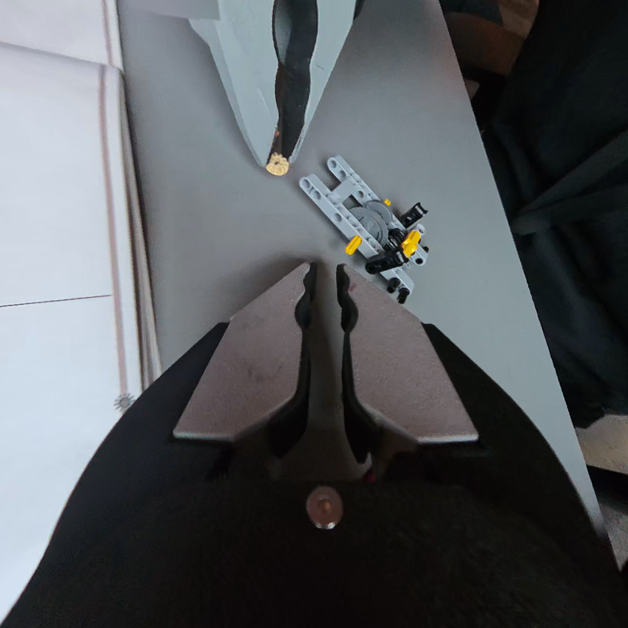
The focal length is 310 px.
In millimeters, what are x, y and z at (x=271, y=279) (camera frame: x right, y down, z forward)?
(-22, -19, 159)

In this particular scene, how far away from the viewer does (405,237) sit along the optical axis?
0.174 m

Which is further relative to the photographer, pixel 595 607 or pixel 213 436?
pixel 213 436

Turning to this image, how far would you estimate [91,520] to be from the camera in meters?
0.056

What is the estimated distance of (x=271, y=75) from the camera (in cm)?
11.7

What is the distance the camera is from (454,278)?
20.6cm

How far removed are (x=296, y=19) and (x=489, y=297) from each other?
19.8 centimetres

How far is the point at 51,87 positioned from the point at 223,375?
0.486ft

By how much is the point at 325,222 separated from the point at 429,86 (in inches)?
7.52

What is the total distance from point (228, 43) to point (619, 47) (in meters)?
0.247

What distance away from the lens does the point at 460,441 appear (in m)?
0.064

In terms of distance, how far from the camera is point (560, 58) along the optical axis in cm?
20.3

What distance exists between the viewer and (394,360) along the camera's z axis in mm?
83

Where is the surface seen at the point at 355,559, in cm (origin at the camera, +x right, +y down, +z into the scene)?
(0.6, 3.5, 4.6)

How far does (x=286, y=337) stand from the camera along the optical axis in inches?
3.59

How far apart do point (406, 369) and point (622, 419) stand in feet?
5.704

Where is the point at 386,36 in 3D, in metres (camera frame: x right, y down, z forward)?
(0.064, -0.244, 0.249)

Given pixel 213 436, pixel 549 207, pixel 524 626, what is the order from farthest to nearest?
pixel 549 207 > pixel 213 436 > pixel 524 626

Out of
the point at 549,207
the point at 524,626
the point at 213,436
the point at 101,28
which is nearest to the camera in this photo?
the point at 524,626

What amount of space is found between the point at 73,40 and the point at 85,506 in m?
0.208

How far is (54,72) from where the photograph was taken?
5.09 inches

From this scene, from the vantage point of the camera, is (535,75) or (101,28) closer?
(101,28)

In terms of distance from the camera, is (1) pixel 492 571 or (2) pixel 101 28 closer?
(1) pixel 492 571
